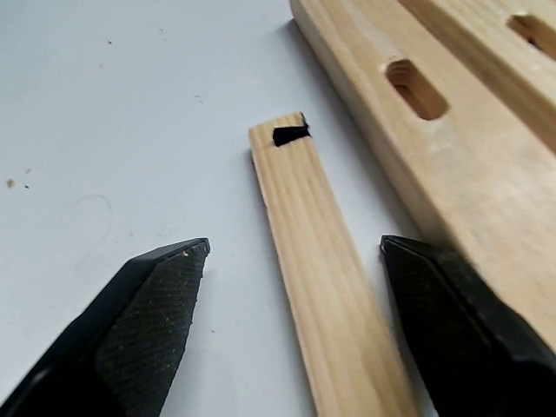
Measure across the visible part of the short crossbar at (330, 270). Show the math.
Actual span ≈ 2.6 cm
Endpoints: (284, 283), (362, 263)
Span in pixels = √((362 − 284)² + (283 − 263)²) = 81 px
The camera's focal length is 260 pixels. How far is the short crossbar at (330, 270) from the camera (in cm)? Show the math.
Distance = focal length × actual span ÷ span in pixels = 260 × 2.6 ÷ 81 = 8.3 cm
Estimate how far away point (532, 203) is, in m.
0.077
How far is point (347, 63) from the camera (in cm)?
11.2
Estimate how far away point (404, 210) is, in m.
0.101
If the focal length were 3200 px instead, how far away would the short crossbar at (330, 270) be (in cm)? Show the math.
Distance = focal length × actual span ÷ span in pixels = 3200 × 2.6 ÷ 81 = 102.7 cm
